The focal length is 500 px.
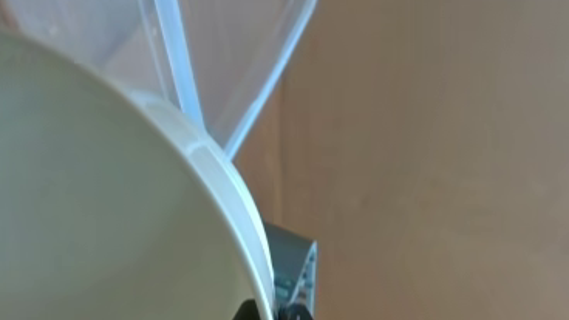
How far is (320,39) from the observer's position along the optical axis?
62.6cm

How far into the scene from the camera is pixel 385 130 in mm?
700

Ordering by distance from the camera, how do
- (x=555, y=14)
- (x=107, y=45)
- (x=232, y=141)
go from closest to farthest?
1. (x=232, y=141)
2. (x=107, y=45)
3. (x=555, y=14)

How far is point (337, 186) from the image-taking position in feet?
2.720

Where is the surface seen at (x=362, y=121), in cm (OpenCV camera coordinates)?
(10.8, -5.4, 70.3)

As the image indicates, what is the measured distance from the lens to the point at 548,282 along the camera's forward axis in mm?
831

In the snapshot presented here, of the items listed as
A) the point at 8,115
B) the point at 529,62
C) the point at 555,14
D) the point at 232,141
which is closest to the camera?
the point at 8,115

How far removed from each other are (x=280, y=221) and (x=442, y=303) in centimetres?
35.8

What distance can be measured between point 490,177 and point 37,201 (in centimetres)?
66.9

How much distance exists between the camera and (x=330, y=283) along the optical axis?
1094 mm

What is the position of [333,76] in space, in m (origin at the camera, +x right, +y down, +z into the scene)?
(0.064, -0.110, 0.661)

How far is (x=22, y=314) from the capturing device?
0.135 metres

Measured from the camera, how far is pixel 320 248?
3.265 ft

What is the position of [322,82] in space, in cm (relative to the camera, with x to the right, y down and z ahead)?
(5.1, -10.4, 67.7)

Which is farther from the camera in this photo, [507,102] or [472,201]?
[472,201]

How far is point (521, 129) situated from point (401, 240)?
1.074ft

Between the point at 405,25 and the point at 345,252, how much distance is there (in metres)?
0.520

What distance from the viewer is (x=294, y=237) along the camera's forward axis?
2.242ft

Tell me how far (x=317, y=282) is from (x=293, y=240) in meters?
0.461

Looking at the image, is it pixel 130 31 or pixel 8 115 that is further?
pixel 130 31

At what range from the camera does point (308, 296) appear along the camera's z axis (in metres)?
0.837

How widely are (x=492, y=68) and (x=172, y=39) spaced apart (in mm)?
481
